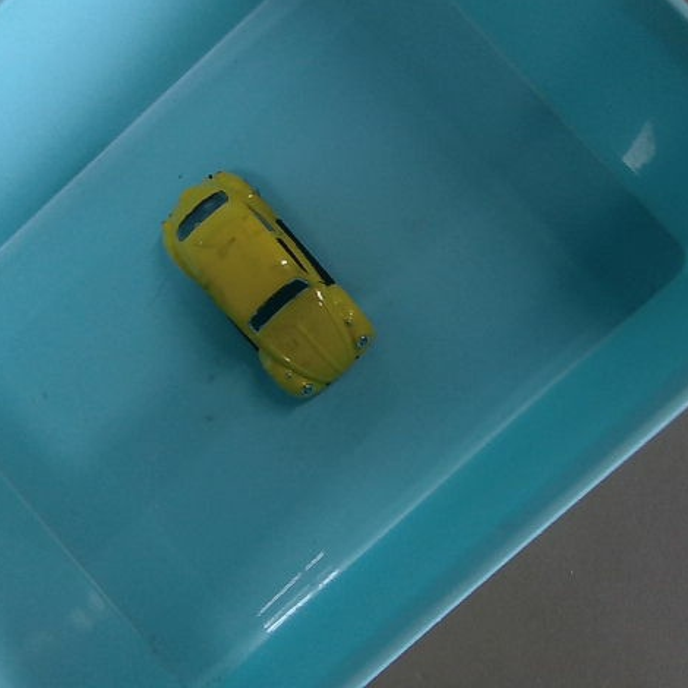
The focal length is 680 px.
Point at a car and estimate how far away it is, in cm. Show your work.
Location: (308, 330)
Edge pixels: (187, 188), (341, 373)
Apparent span = sqrt((341 - 187)^2 + (373 - 188)^2) = 241 px
Real span ≈ 10.8 cm
Distance = focal length * real span / apparent span = 680 * 10.8 / 241 = 30.5 cm
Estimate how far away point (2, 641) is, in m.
0.258
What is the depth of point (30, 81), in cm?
25.5
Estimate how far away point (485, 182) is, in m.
0.311
